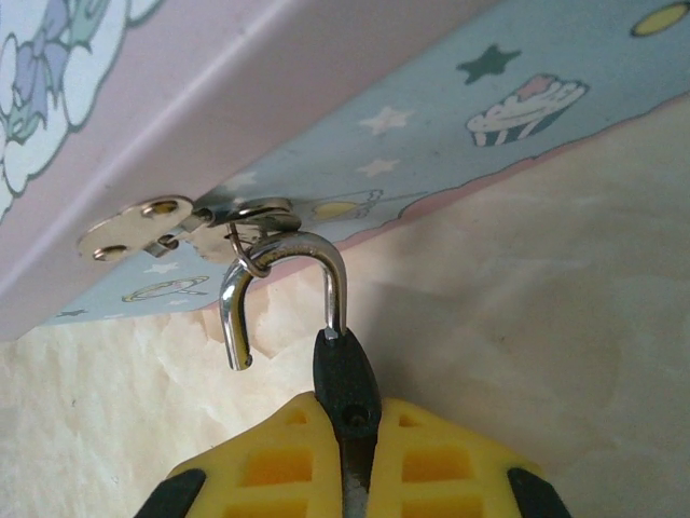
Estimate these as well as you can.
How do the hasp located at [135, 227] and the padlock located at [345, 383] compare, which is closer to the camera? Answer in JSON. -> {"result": "hasp"}
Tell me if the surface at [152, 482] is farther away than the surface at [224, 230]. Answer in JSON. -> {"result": true}
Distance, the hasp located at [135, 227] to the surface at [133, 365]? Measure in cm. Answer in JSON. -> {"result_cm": 15.8}
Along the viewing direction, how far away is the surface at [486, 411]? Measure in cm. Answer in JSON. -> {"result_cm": 9.5}
